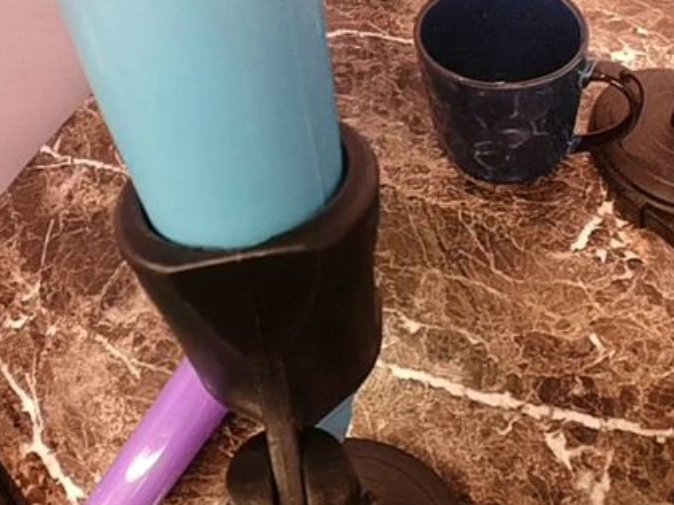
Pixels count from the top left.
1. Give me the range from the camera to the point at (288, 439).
86 mm.
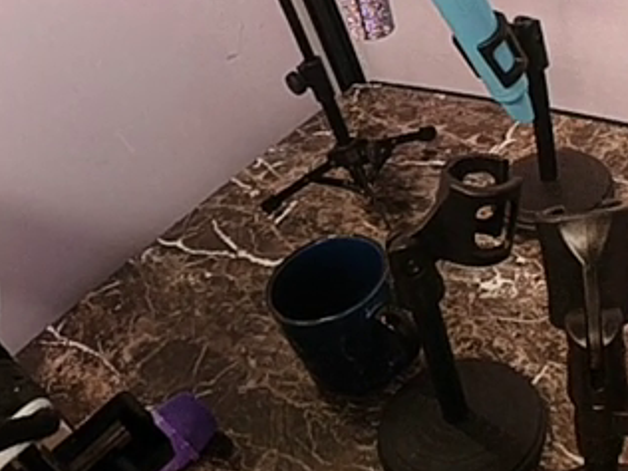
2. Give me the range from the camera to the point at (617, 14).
583 mm.
